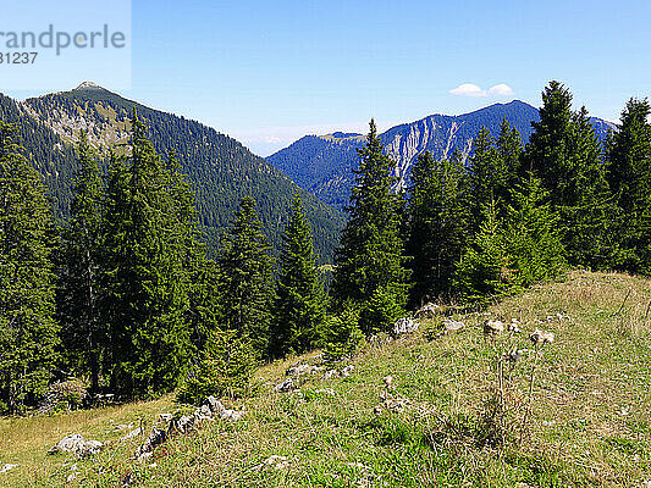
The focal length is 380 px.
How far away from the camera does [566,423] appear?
659 cm

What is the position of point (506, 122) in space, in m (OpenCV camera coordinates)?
(15.66, -10.55, 33.63)

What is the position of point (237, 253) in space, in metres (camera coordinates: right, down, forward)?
(-6.76, 0.71, 29.05)

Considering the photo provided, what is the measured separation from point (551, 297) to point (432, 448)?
11773 mm

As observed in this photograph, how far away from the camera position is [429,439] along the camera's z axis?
632cm

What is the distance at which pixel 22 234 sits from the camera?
20809 millimetres

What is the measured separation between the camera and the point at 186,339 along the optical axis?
75.3ft

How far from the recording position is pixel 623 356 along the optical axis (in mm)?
9415

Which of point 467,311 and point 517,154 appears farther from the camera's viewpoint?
point 517,154

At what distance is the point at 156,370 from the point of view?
2143 centimetres

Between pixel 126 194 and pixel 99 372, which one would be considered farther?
pixel 99 372

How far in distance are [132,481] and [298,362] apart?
1274cm

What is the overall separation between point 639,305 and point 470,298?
18.0 feet

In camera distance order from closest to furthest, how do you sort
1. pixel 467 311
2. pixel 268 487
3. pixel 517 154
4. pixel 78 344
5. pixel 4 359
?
pixel 268 487
pixel 467 311
pixel 4 359
pixel 78 344
pixel 517 154

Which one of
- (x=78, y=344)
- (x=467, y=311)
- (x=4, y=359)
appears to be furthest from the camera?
(x=78, y=344)

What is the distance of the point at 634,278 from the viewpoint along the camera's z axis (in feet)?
69.9

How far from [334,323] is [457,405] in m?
9.11

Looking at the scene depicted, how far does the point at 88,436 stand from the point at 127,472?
9.48 m

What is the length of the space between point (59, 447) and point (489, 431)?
44.0 ft

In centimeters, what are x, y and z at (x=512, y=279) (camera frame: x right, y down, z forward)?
(742, 144, 1541)

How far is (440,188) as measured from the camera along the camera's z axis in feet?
101

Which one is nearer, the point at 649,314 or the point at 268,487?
the point at 268,487

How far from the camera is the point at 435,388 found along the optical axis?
8643 millimetres
